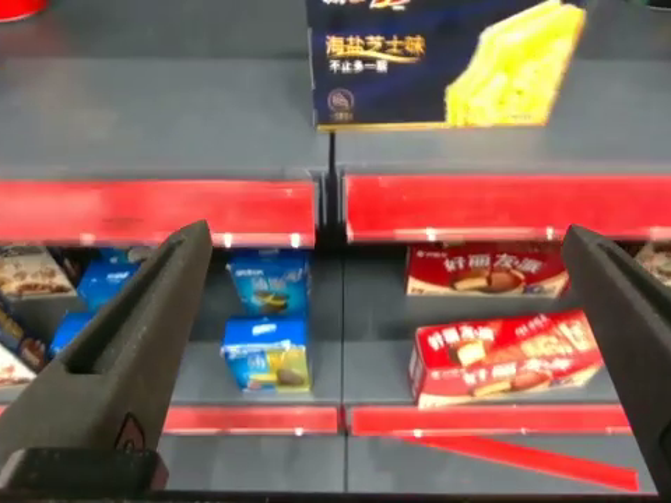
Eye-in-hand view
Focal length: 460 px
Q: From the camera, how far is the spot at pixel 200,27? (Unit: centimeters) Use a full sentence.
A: The camera sees the spot at pixel 200,27 at a depth of 44.1cm.
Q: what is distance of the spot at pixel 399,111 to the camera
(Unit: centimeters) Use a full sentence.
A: The distance between the lens and the spot at pixel 399,111 is 29.0cm.
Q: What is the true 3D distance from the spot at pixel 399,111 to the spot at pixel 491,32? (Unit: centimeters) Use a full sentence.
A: The actual distance between the spot at pixel 399,111 and the spot at pixel 491,32 is close to 6.9cm.
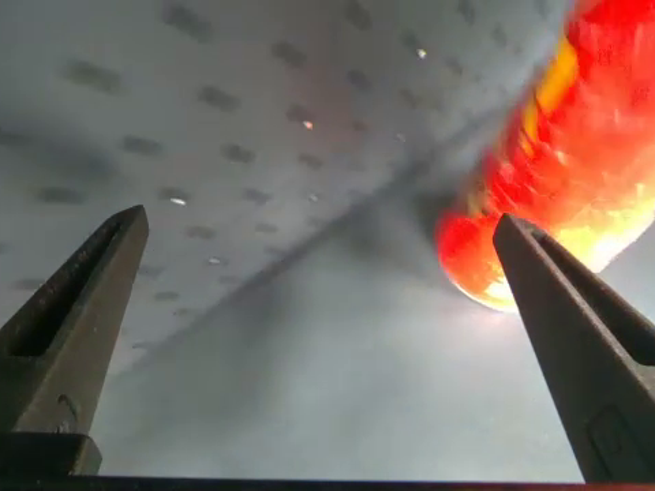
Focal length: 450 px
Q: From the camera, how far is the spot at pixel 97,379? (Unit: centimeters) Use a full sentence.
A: The camera sees the spot at pixel 97,379 at a depth of 9.2cm.
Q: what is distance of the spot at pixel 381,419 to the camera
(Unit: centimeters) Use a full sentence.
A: The distance between the lens and the spot at pixel 381,419 is 19.4cm.
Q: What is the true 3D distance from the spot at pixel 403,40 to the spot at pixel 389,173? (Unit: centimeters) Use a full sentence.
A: The actual distance between the spot at pixel 403,40 and the spot at pixel 389,173 is close to 7.9cm.
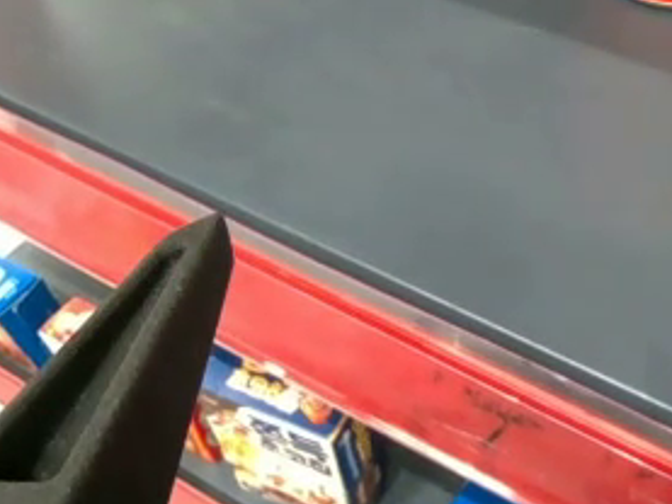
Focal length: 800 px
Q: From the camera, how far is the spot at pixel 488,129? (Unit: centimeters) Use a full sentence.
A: The camera sees the spot at pixel 488,129 at a depth of 30.9cm.
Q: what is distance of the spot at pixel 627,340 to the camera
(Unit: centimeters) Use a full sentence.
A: The distance between the lens and the spot at pixel 627,340 is 24.7cm.
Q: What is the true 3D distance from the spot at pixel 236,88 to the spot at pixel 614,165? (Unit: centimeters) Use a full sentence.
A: The actual distance between the spot at pixel 236,88 and the spot at pixel 614,165 is close to 15.6cm.
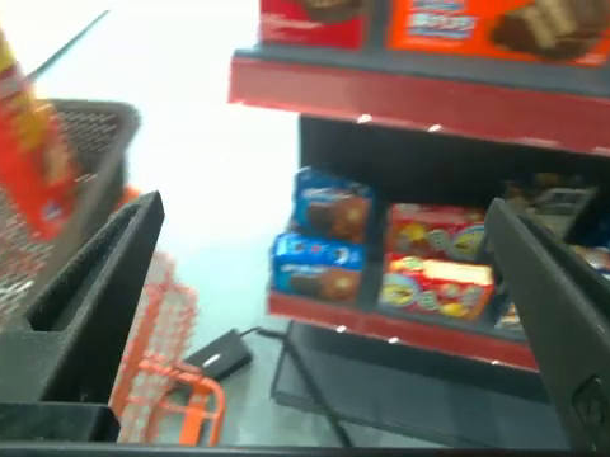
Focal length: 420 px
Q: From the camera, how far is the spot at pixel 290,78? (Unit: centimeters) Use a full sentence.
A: The camera sees the spot at pixel 290,78 at a depth of 35.7cm.
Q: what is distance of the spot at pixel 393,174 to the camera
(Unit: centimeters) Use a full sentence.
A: The distance between the lens and the spot at pixel 393,174 is 67.6cm.
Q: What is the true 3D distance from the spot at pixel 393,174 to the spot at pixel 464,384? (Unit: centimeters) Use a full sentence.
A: The actual distance between the spot at pixel 393,174 and the spot at pixel 464,384 is close to 55.7cm.
